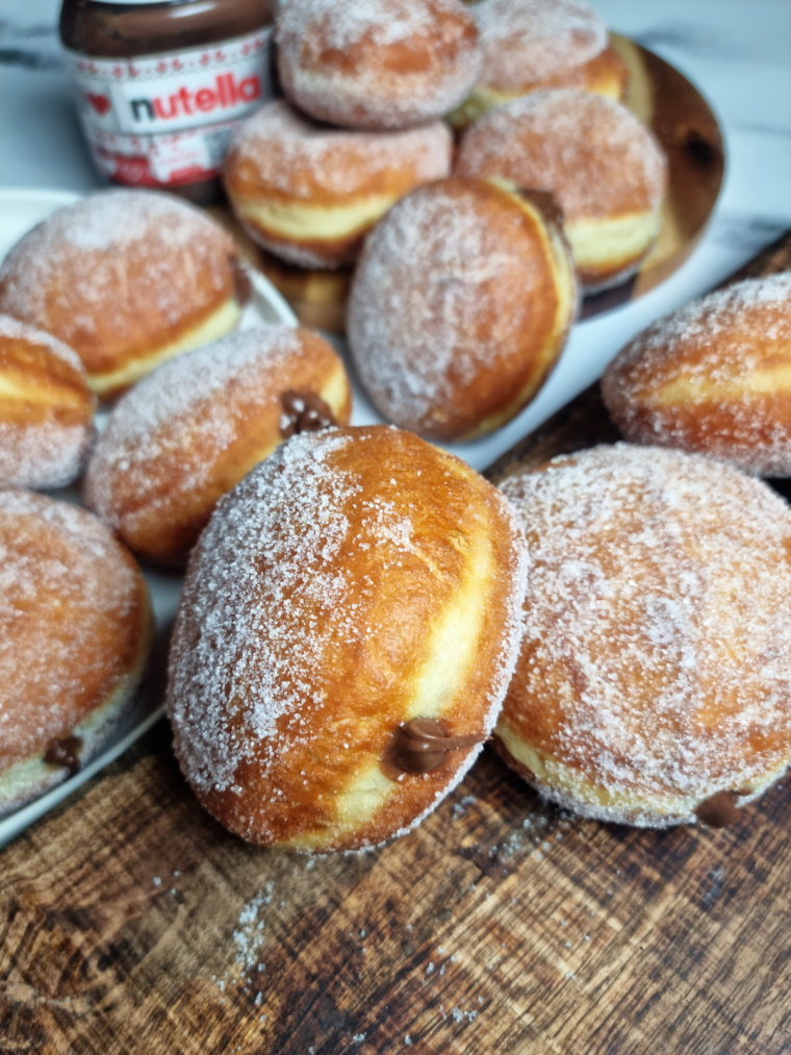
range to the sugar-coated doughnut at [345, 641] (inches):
9.7
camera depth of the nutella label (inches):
15.3
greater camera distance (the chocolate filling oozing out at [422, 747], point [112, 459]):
point [112, 459]
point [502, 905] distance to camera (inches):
10.7
